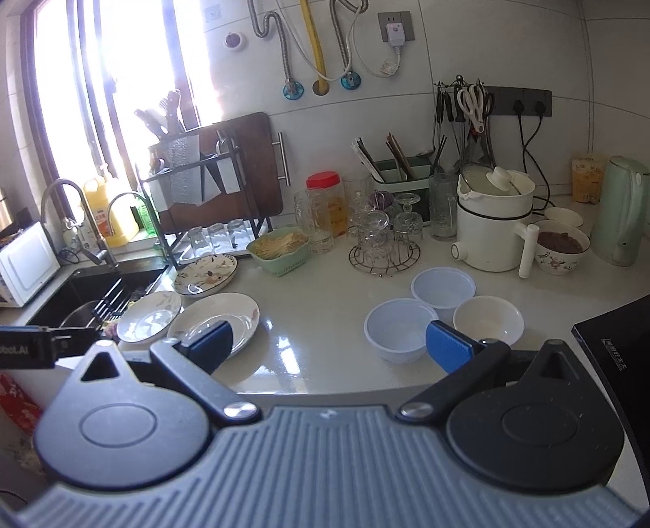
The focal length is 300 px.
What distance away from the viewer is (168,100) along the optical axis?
23.50 inches

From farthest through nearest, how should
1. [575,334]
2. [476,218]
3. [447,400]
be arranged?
[476,218]
[575,334]
[447,400]

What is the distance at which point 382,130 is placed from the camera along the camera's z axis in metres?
0.774

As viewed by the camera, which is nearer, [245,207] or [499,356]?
[499,356]

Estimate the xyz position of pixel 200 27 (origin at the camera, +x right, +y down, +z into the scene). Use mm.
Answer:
(-370, -641, 633)

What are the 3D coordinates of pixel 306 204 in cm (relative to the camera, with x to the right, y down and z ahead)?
(-5.6, -11.3, 77.9)

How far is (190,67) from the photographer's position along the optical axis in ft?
2.424

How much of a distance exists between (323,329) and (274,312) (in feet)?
0.386

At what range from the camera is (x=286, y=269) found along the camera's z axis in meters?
0.700

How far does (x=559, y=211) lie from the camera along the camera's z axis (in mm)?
606

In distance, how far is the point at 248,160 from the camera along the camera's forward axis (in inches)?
30.81

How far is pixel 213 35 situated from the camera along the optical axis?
25.48 inches

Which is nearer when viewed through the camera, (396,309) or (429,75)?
(396,309)

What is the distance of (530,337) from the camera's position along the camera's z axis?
0.402m

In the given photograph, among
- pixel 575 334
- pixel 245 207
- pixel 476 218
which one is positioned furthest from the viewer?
pixel 245 207

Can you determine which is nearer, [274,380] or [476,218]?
[274,380]

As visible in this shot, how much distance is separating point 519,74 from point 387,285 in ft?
2.460

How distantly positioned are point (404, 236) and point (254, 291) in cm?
36.4

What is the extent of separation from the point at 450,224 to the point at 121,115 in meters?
1.205

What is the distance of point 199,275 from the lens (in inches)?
30.10

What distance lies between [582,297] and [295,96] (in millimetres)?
847

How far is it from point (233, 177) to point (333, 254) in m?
0.318

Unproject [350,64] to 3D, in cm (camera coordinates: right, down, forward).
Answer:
(6.1, -48.2, 67.9)
